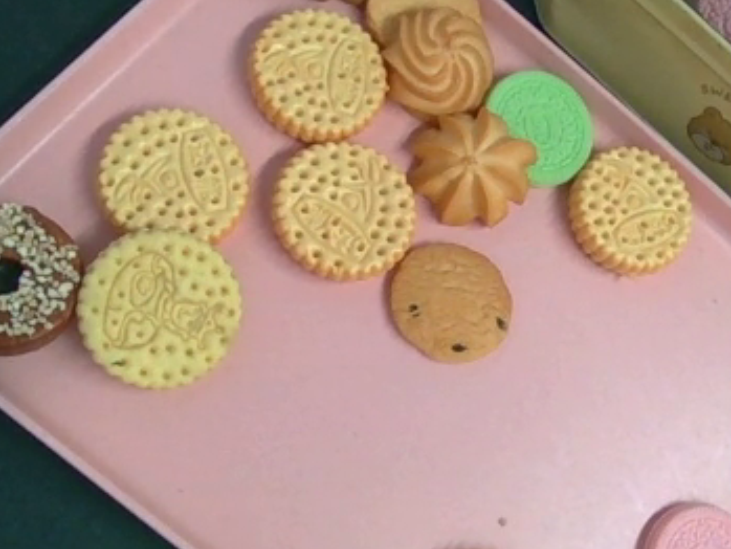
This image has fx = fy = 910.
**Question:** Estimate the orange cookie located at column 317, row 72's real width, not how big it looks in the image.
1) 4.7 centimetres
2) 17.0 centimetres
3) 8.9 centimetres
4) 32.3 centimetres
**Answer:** 1

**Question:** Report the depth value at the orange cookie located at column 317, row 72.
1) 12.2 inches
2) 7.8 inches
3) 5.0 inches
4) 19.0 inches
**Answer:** 1

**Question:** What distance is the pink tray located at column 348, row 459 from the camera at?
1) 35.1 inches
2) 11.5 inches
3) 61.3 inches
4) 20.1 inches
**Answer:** 2

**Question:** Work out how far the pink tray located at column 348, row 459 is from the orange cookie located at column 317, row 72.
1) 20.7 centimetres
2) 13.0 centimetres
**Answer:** 2

